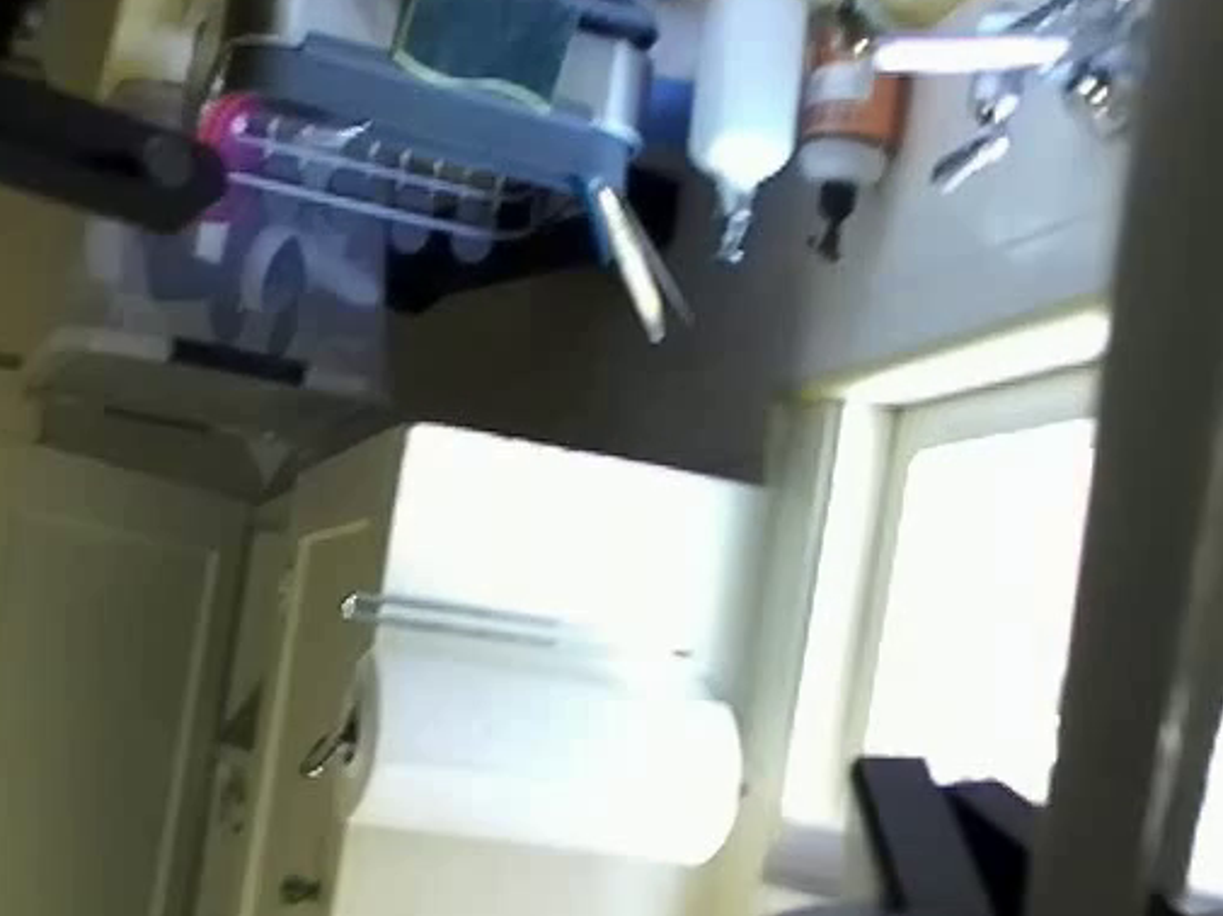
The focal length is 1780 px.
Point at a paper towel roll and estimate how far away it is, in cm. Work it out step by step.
Location: (517, 745)
Edge pixels: (348, 723), (740, 771)
Size in pixels = √((740 - 348)² + (771 - 723)²) = 395 px
True size ≈ 31.3 cm
Distance from the camera = focal length · true size / size in pixels = 1780 · 31.3 / 395 = 141.0 cm
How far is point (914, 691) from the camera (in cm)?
136.0
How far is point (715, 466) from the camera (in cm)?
156.8
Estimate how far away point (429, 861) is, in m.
1.35
